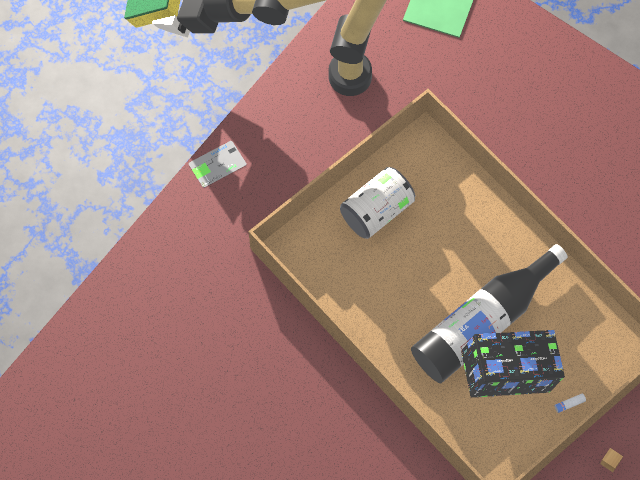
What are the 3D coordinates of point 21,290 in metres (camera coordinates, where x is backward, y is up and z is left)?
(-4.038, -0.108, 0.639)

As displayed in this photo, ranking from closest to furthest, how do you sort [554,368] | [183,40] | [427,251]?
[554,368], [427,251], [183,40]

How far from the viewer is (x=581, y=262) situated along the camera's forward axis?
314.2 centimetres

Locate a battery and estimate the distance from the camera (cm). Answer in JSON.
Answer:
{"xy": [570, 403], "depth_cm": 304.5}

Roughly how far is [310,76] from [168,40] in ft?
3.41

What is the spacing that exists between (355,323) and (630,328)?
45.3 centimetres

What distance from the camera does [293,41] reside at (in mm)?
3326

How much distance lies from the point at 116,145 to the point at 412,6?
1.05m

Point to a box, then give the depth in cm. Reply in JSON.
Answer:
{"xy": [512, 363], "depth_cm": 296.0}

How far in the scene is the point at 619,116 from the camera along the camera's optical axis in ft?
10.71

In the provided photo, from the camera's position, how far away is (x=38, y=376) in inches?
121.57

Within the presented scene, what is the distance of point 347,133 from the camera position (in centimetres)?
325.5

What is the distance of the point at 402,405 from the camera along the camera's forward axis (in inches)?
119.35

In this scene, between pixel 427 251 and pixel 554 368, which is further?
pixel 427 251

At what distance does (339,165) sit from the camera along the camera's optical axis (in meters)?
3.16

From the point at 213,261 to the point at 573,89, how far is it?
2.292ft

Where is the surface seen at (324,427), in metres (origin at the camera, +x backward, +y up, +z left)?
(-3.050, -0.303, -0.007)

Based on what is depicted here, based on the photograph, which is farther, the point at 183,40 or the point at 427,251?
the point at 183,40

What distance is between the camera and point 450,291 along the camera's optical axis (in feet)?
10.29
